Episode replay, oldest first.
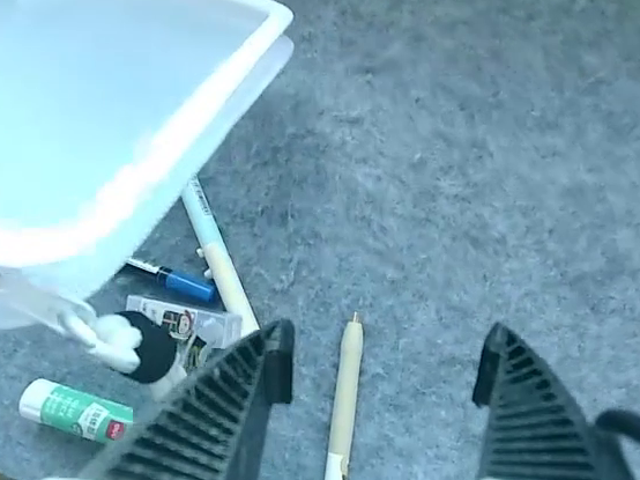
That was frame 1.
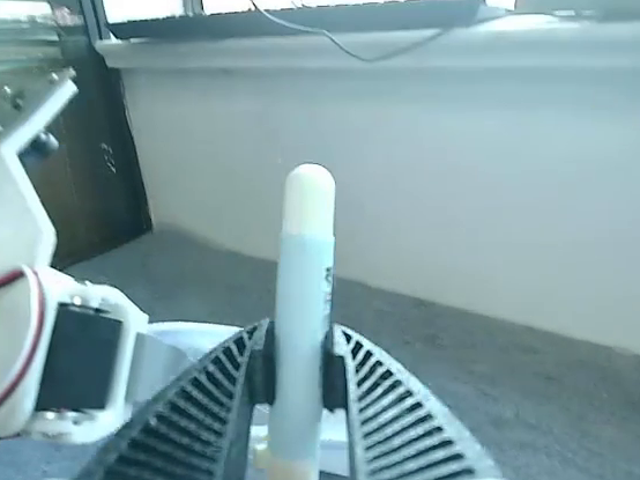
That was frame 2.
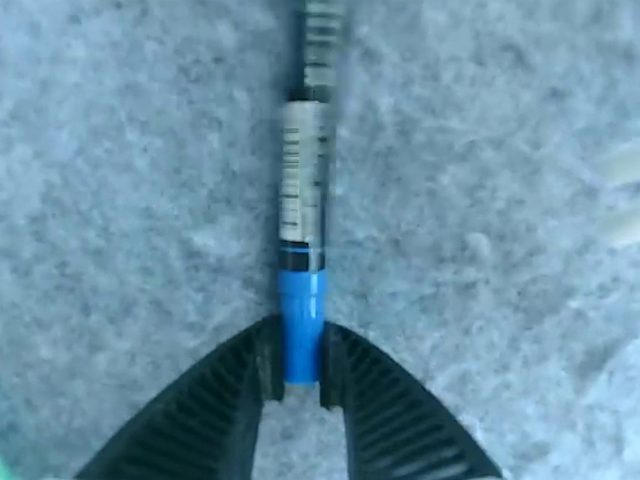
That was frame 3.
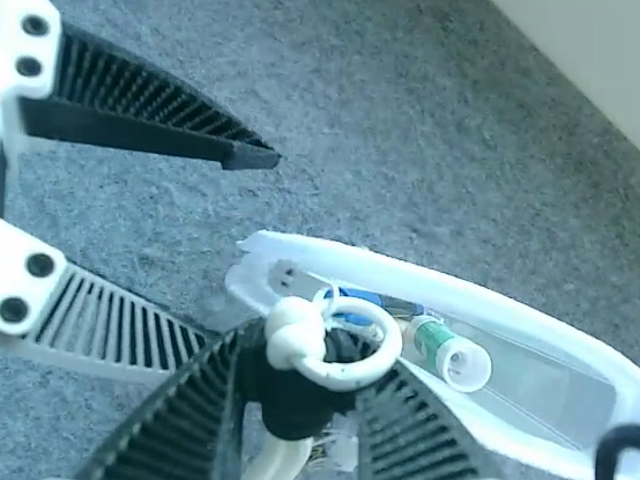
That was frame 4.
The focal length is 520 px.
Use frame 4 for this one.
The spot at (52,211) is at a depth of 12.1 inches.
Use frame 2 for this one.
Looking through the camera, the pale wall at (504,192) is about 18.8 inches away.
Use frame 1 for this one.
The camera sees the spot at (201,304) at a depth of 10.9 inches.
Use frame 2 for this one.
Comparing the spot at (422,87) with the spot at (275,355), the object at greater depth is the spot at (422,87).
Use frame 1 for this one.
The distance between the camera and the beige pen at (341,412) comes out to 9.9 inches.
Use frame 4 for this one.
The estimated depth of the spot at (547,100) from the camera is 16.9 inches.
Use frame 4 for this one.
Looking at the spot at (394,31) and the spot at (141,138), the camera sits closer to the spot at (141,138).
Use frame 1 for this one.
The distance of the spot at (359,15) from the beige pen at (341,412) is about 8.8 inches.
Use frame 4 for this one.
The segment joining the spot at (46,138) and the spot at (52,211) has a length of 7.5 inches.
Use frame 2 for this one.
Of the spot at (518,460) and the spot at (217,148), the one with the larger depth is the spot at (217,148).
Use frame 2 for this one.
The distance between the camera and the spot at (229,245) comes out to 29.3 inches.
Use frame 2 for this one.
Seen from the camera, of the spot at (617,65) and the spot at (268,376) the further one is the spot at (617,65).
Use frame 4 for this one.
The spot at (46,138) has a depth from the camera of 5.4 inches.
